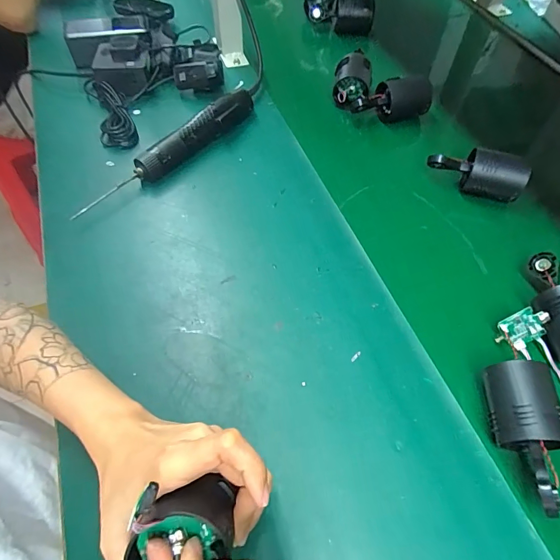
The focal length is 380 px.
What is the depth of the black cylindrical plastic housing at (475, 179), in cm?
48.2
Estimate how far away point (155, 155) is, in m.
0.48
